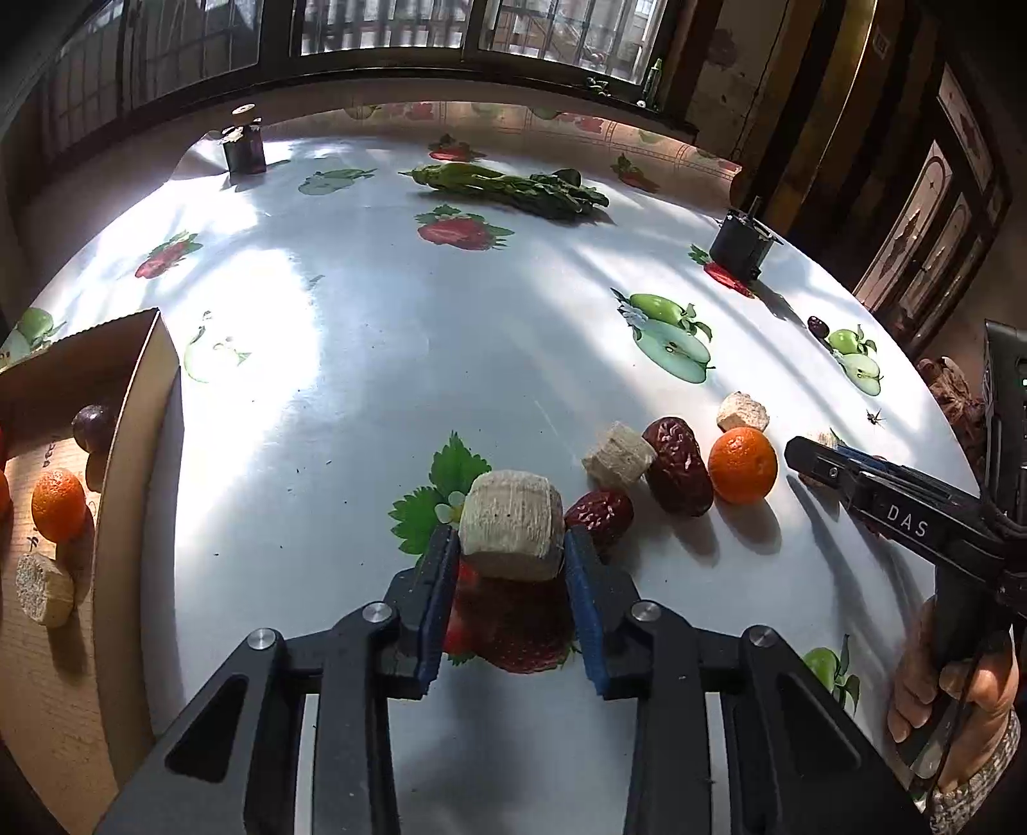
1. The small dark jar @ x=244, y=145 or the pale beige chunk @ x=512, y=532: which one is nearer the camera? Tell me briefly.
The pale beige chunk is closest.
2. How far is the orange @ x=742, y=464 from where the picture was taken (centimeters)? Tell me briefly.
Around 15.1 cm.
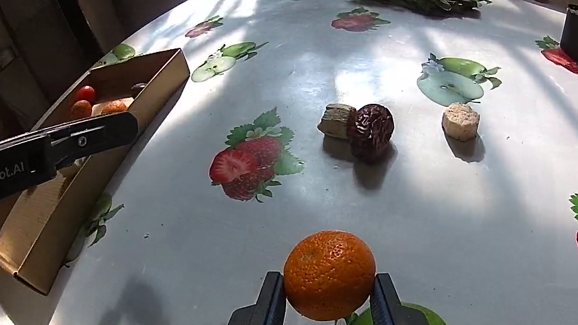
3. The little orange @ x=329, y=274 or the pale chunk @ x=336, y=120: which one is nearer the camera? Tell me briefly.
The little orange is closest.
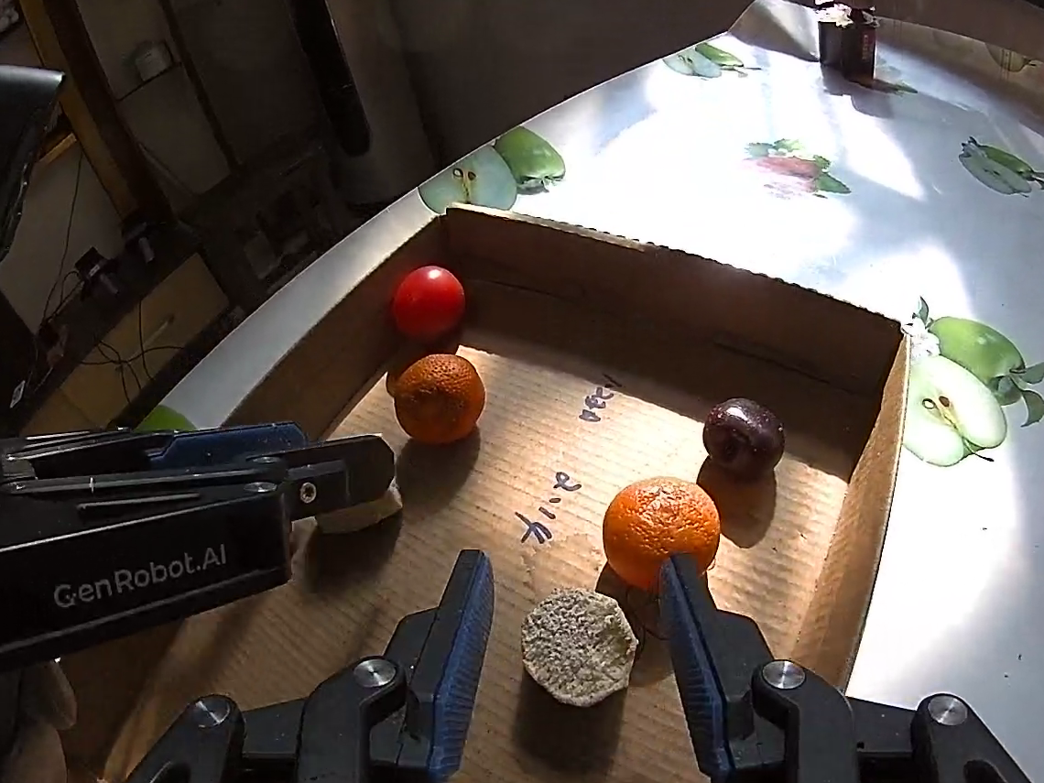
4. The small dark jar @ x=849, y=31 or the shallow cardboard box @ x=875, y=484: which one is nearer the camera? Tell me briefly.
The shallow cardboard box is closest.
